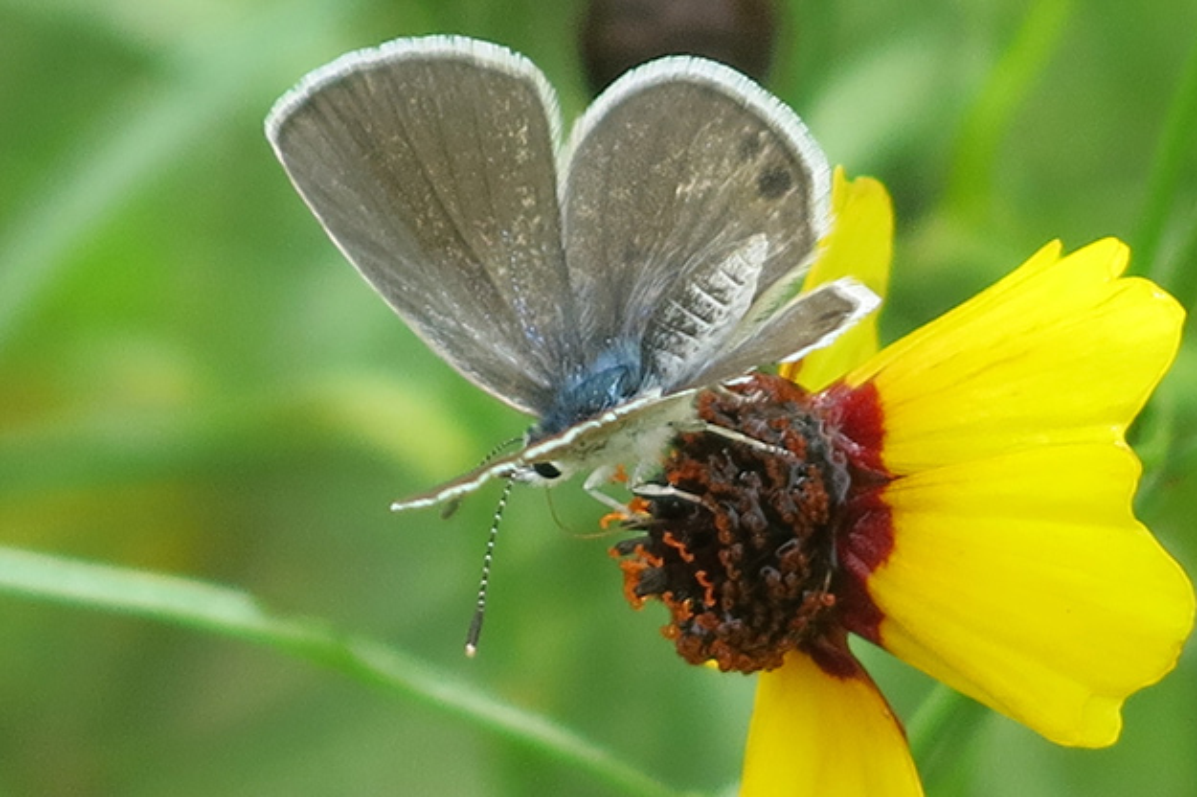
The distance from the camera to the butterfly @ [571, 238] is 0.077 m.
